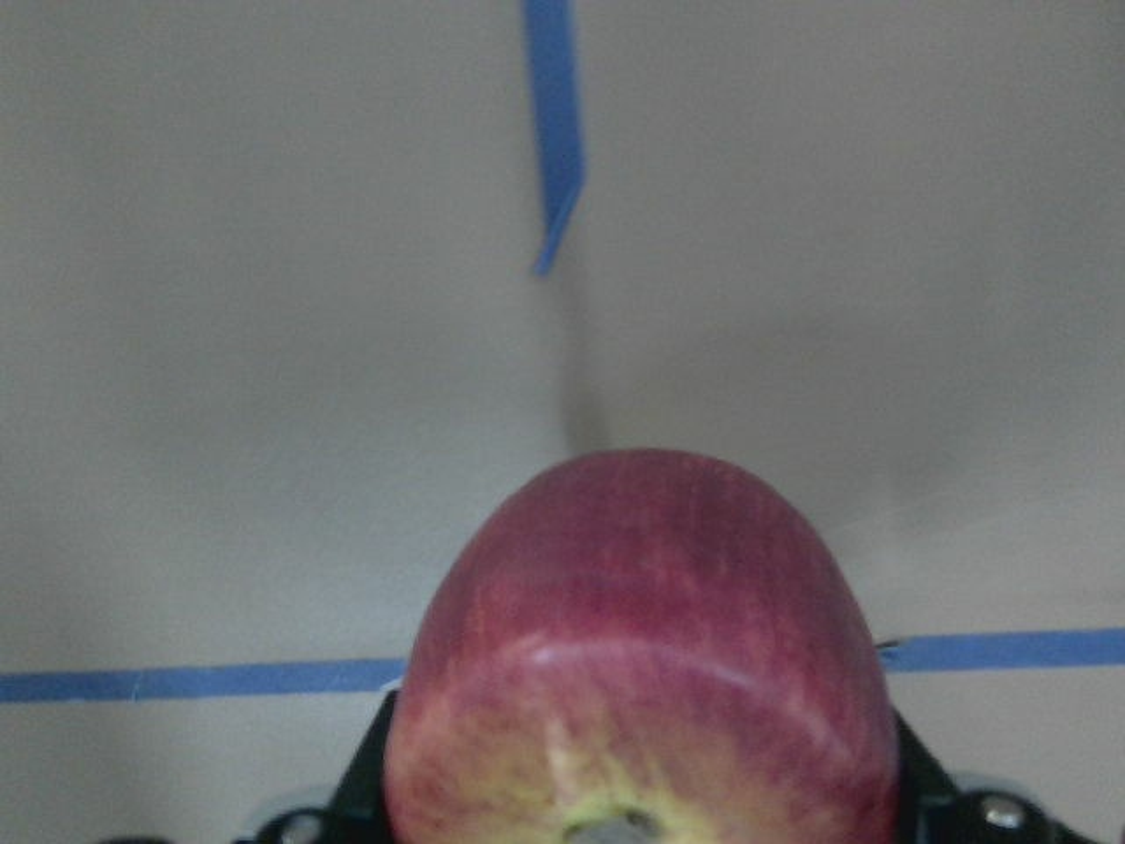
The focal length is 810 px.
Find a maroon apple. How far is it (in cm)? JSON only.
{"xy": [645, 663], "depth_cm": 10.3}
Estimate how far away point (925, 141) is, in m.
0.176
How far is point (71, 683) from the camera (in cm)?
24.8
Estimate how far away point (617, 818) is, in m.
0.106
